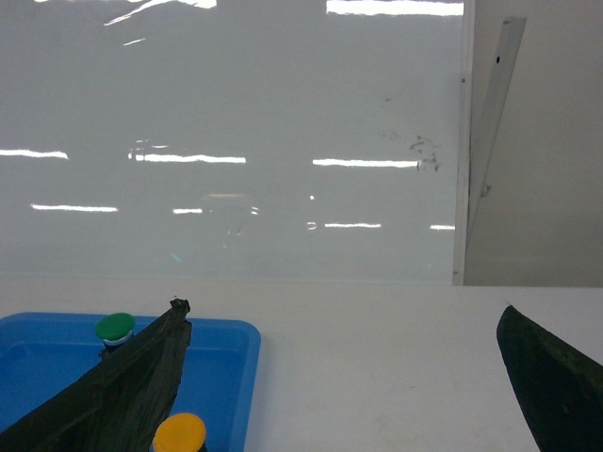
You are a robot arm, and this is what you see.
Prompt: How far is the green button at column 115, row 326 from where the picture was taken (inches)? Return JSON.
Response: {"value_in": 15}

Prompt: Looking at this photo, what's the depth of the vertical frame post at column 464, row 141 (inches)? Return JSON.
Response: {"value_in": 23}

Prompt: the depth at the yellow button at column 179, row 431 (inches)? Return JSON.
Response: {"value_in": 11}

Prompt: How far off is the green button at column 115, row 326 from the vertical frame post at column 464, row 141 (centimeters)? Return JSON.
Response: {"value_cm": 54}

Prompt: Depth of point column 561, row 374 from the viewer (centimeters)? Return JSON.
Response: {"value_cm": 8}

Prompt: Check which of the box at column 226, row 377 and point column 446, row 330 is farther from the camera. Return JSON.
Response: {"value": "point column 446, row 330"}

